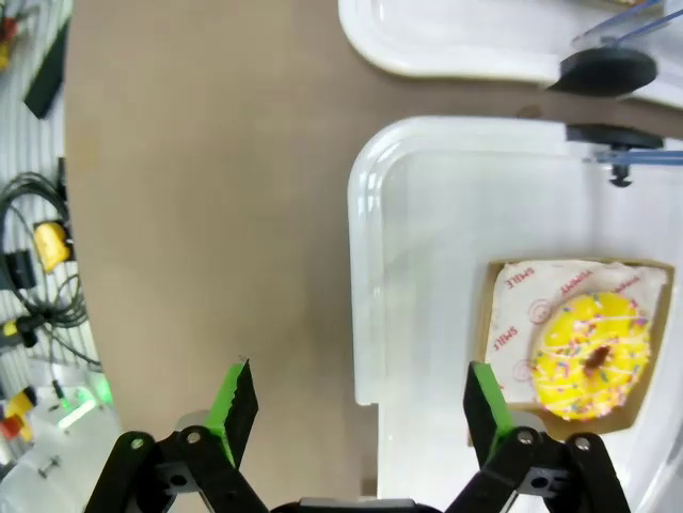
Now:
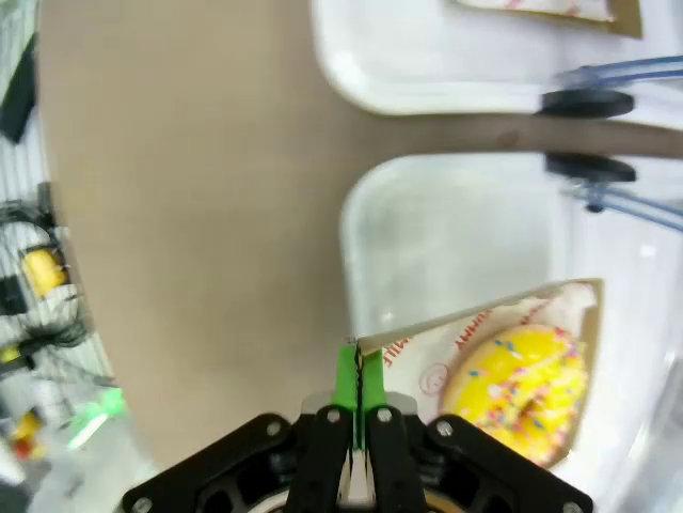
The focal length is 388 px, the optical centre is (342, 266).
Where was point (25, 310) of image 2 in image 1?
[33, 284]
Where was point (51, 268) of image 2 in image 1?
[60, 242]
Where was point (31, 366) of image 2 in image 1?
[27, 343]
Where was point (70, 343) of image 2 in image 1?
[67, 324]
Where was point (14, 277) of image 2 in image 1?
[27, 251]
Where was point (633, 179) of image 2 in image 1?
[660, 144]
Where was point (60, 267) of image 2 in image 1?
[67, 242]
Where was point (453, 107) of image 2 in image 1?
[471, 69]
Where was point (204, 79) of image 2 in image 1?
[226, 39]
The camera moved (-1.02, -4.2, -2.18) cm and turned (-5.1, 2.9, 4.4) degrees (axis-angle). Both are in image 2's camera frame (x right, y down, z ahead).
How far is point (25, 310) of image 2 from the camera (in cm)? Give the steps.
In image 1: (33, 284)
Lens distortion: too large to triangulate
Depth ≈ 46.2 cm
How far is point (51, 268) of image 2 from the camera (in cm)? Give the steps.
In image 1: (60, 242)
Lens distortion: too large to triangulate
Depth ≈ 41.0 cm
